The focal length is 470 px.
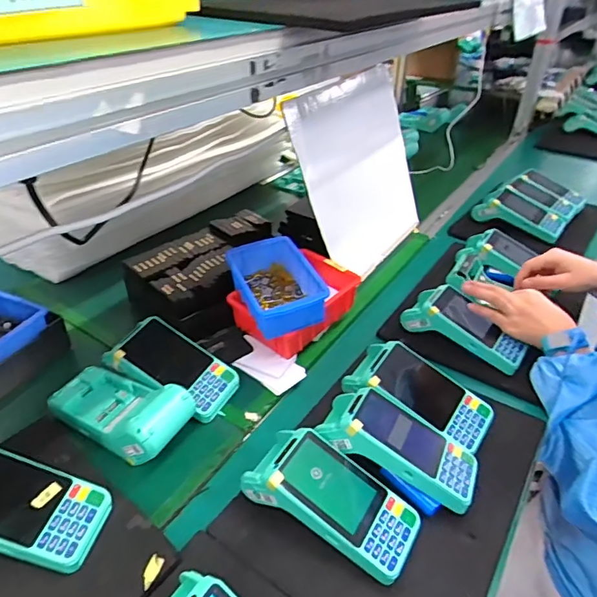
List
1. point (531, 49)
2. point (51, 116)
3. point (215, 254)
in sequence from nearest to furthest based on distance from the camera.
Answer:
point (51, 116), point (215, 254), point (531, 49)

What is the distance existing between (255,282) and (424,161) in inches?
34.45

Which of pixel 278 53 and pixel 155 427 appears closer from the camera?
pixel 278 53

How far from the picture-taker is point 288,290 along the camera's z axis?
0.66 meters

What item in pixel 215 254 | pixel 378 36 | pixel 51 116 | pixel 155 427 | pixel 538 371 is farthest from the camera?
pixel 215 254

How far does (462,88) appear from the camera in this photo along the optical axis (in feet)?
6.29

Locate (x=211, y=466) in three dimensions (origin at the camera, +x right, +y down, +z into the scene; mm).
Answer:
(-98, 189, 529)

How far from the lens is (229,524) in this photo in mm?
477

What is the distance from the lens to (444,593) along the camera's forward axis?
1.411 ft

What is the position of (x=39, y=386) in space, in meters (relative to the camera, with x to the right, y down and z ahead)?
(-0.345, 0.118, 0.627)

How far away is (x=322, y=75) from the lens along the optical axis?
52.1 centimetres

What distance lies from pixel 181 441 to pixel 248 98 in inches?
15.28

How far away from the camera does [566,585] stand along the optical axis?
0.65m

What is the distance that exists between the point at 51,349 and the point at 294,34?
500mm

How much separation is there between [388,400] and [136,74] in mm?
415

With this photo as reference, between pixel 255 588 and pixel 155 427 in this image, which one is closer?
pixel 255 588

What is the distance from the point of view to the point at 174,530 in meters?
0.48

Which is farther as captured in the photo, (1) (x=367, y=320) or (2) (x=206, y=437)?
(1) (x=367, y=320)

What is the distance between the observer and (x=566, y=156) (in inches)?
77.61

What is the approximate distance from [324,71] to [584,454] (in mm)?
543

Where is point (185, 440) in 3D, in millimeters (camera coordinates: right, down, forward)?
(-135, 170, 562)

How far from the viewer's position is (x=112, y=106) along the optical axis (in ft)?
1.04

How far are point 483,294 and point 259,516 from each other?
0.44m
